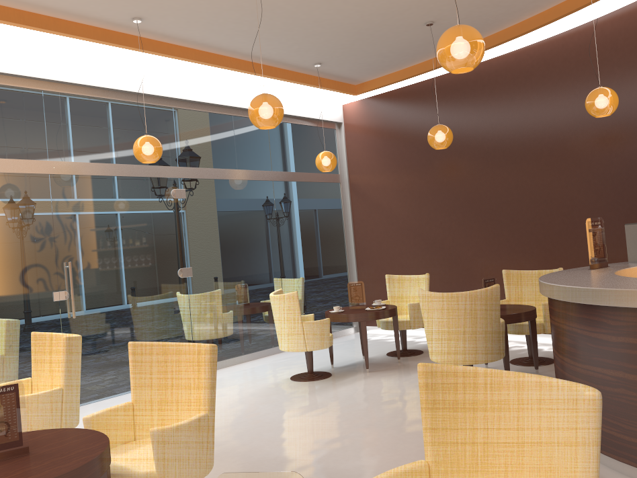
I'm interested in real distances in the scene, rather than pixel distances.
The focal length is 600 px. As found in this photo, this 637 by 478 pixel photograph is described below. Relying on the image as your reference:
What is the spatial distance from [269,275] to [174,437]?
18.6 ft

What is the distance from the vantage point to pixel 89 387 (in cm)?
647

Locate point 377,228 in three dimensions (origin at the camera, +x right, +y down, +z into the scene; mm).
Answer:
(955, -163, 9584)

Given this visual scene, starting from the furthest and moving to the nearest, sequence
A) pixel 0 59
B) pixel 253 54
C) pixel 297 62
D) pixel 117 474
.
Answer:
pixel 297 62 → pixel 253 54 → pixel 0 59 → pixel 117 474

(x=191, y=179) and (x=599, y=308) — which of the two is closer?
(x=599, y=308)

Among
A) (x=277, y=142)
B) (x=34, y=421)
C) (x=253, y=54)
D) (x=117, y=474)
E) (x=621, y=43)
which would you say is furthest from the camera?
(x=277, y=142)

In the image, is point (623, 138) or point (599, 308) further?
point (623, 138)

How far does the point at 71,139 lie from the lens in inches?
257

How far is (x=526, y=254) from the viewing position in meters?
7.82

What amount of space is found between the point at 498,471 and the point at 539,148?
6.22m

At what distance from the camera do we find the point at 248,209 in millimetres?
8354

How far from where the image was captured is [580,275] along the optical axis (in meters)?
4.39

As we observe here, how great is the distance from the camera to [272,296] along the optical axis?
21.9 feet

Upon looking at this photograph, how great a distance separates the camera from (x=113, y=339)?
673cm

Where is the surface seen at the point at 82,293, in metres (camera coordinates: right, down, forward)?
(-2.57, 0.59, 6.50)

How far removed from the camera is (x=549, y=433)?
1.93m

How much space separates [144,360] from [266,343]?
4.96 metres

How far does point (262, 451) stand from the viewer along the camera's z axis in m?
4.45

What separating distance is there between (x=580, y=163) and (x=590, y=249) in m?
2.67

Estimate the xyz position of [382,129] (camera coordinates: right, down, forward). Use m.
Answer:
(1.01, -1.73, 9.42)

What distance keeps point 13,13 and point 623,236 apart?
267 inches

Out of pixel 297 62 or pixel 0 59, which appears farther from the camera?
pixel 297 62

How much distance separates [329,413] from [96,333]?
2.90 meters
